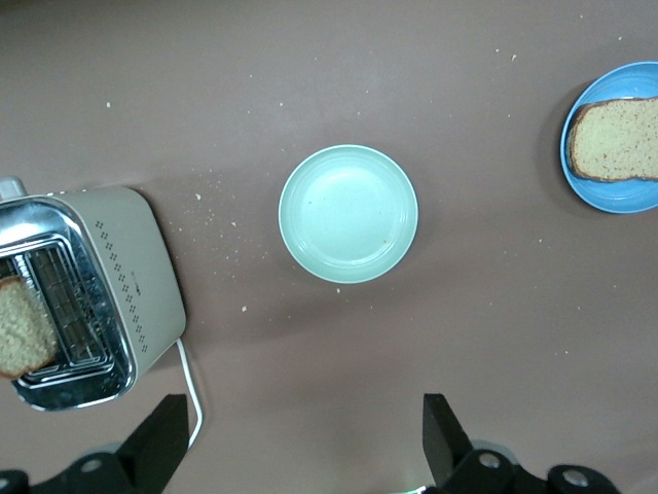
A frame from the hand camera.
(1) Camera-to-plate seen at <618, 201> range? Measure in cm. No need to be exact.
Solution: Depth: 57cm.
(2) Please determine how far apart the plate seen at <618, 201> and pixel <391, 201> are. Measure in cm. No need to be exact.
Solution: Just about 33cm.
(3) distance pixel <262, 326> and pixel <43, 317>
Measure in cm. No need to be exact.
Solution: Best guess: 29cm.
